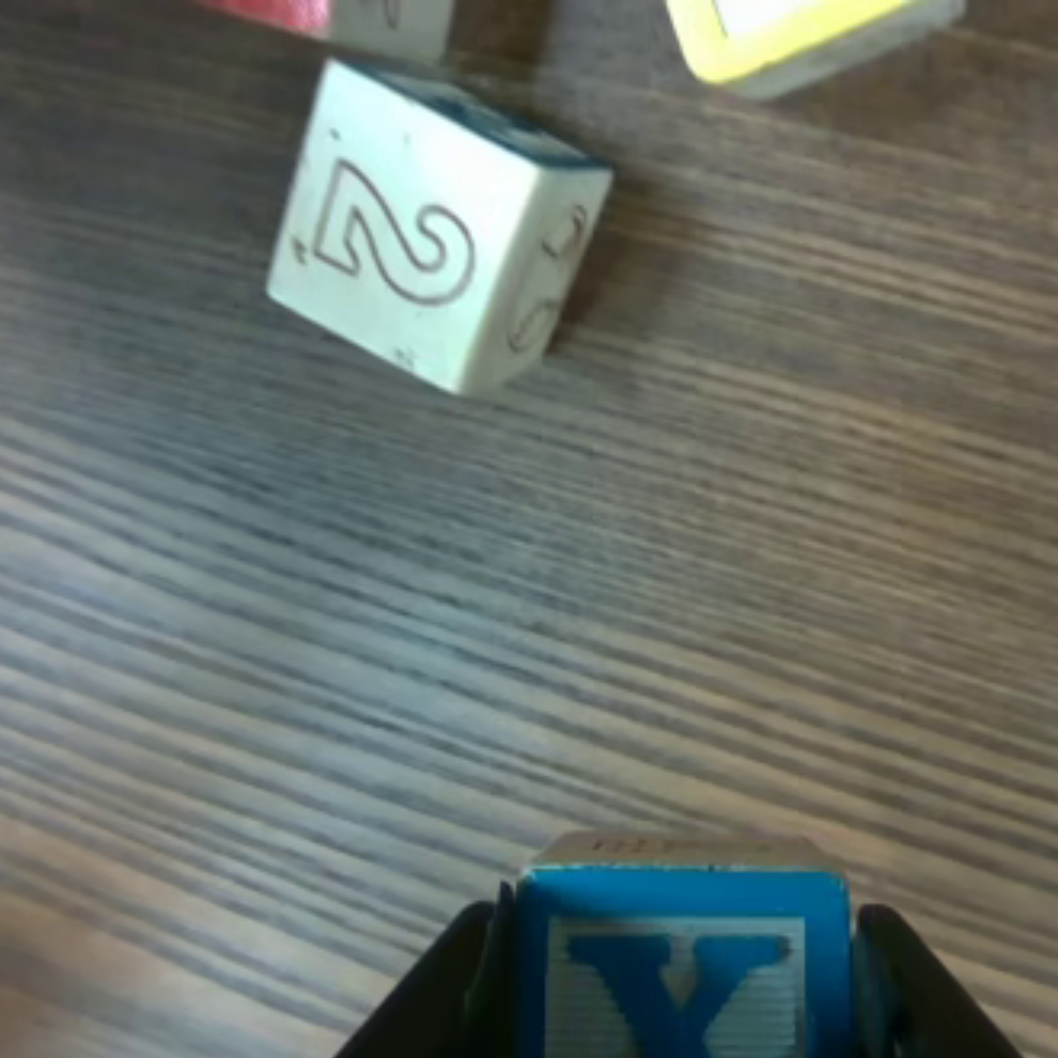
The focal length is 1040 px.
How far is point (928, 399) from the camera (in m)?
0.145
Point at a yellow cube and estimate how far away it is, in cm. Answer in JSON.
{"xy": [764, 46], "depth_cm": 10.7}
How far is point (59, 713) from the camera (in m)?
0.208
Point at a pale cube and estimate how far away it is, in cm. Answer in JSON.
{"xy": [444, 209], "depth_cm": 12.2}
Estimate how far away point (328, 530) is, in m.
0.177
